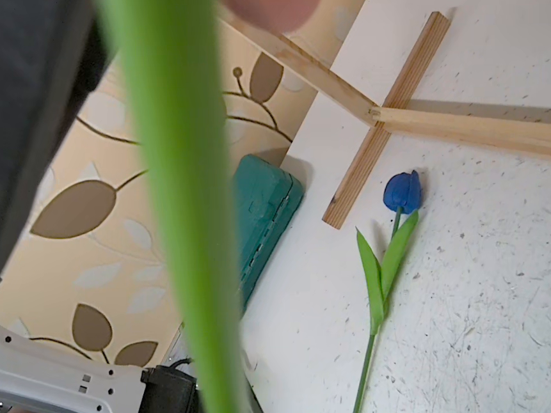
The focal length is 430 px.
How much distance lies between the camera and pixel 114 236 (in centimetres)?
75.3

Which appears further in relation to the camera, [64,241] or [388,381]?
[64,241]

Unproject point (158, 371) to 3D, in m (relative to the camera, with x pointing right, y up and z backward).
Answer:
(-0.142, -0.185, -0.502)

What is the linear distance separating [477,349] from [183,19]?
1.207 feet

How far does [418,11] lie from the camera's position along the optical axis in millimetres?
601

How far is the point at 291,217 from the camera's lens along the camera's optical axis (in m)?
0.660

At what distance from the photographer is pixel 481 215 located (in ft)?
1.284

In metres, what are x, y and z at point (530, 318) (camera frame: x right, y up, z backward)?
(0.181, -0.076, -0.325)

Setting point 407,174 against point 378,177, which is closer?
point 407,174

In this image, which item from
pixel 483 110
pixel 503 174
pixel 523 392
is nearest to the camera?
pixel 523 392

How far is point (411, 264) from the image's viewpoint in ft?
1.420

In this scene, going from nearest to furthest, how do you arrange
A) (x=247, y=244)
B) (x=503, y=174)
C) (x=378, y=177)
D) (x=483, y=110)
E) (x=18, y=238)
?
(x=18, y=238), (x=503, y=174), (x=483, y=110), (x=378, y=177), (x=247, y=244)

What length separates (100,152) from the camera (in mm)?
700

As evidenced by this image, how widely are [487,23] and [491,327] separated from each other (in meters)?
0.308

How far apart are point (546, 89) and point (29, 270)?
0.766 m

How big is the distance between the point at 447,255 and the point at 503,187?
2.79 inches

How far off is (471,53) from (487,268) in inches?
9.23

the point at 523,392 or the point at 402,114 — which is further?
the point at 402,114

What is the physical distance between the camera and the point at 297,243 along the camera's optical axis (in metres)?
0.622

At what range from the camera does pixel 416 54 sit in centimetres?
53.3

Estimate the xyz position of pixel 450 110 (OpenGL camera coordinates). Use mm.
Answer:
(182, 93, -475)

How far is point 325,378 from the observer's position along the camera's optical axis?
468 millimetres

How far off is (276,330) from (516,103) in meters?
0.364
